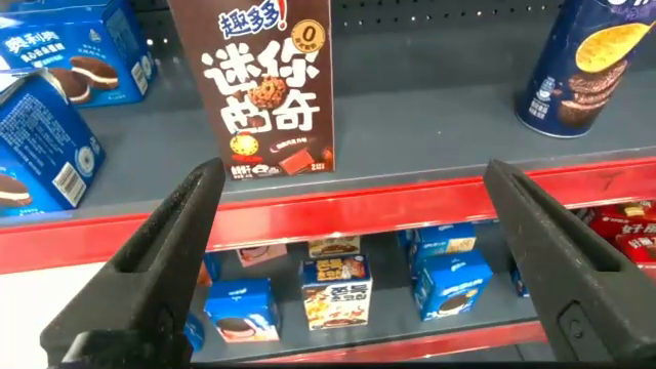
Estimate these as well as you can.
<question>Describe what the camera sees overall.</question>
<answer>Two dark shelves with red front edges hold packaged snacks, including several blue boxes with pictures of dark cookies, a brown box with large white Chinese characters, and a dark blue can. Two dark gripper fingers reach in from the bottom left and bottom right. Some red packages are visible at the right on the lower shelf.</answer>
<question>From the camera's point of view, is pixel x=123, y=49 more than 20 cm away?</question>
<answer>Yes.</answer>
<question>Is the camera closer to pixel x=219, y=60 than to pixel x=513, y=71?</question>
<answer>Yes.</answer>
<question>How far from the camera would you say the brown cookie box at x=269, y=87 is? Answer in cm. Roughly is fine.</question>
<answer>22 cm.</answer>
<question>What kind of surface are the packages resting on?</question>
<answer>They are on dark grey store-style shelves with red front edges.</answer>
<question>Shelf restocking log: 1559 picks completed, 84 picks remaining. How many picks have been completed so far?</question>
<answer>1559 picks</answer>
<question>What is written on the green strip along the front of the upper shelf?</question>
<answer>The strip is red, not green, and has no clear writing.</answer>
